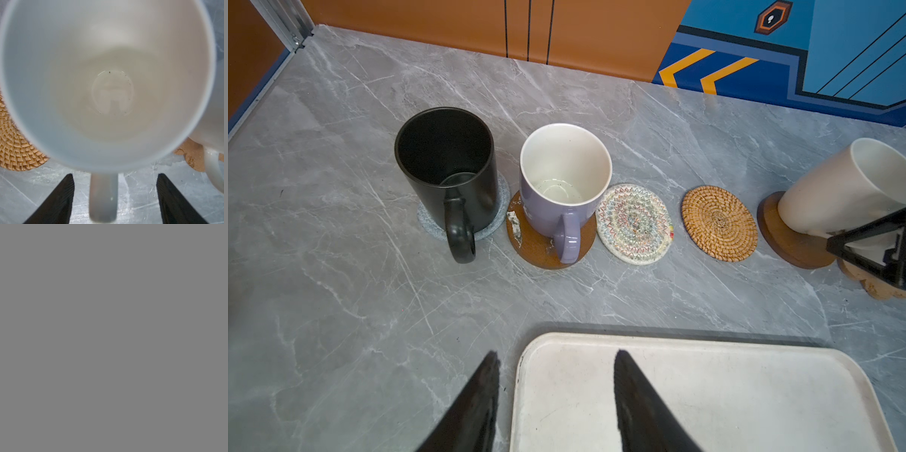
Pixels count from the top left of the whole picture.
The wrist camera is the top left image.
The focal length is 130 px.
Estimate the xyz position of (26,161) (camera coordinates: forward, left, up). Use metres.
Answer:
(0.159, 0.104, -0.056)

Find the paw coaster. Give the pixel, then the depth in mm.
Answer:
[193,157], 150 mm

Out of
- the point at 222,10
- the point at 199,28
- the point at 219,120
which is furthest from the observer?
the point at 222,10

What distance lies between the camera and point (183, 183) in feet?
0.516

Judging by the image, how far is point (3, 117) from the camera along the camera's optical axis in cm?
16.0

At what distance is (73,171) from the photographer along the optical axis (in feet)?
0.533

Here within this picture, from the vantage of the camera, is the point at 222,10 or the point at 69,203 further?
the point at 222,10

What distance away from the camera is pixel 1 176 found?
166 mm

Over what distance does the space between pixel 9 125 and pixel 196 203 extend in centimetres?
25.0

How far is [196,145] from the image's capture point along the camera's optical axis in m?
0.150

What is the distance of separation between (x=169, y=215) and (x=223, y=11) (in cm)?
22.7

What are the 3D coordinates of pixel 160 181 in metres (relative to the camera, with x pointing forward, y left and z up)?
(0.087, -0.034, -0.045)

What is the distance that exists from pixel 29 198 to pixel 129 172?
12.9cm

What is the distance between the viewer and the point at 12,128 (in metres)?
0.160

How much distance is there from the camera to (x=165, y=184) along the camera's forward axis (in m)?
0.079

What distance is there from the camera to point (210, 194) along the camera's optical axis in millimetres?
156

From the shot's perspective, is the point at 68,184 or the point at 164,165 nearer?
the point at 68,184

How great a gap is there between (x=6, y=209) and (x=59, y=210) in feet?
0.490

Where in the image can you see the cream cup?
[105,87]
